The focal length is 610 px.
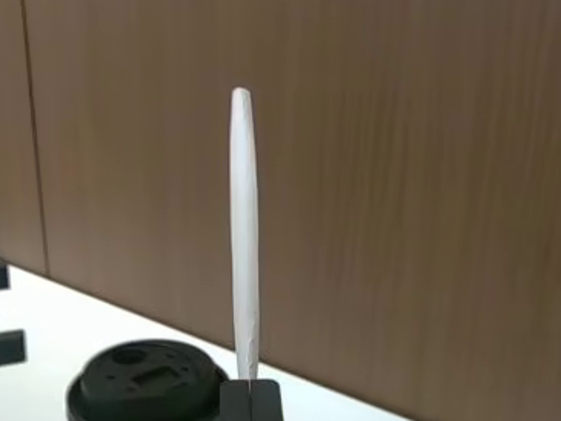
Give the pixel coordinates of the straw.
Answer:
[245,232]

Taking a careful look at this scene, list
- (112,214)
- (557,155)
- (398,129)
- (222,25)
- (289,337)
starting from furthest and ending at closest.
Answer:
(112,214)
(289,337)
(222,25)
(398,129)
(557,155)

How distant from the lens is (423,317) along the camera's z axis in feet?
1.449

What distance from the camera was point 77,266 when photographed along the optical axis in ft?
2.111

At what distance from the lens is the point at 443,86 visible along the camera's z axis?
397mm

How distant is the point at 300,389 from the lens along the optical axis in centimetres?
46.5

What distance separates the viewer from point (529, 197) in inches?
15.19

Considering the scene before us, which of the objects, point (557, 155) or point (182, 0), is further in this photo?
point (182, 0)

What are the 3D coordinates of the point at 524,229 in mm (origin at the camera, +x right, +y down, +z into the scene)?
(150, 13, 392)

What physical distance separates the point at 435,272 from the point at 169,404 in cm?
22.1

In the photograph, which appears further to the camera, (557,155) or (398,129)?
(398,129)

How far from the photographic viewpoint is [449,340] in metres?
0.435

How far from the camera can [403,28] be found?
0.401 metres

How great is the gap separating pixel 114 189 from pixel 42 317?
145mm

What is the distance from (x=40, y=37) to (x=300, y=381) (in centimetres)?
40.7

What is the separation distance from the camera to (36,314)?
57.4 centimetres

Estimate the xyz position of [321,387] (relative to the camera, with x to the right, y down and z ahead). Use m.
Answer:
(0.032, 0.139, 0.470)

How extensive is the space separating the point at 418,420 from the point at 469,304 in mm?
106
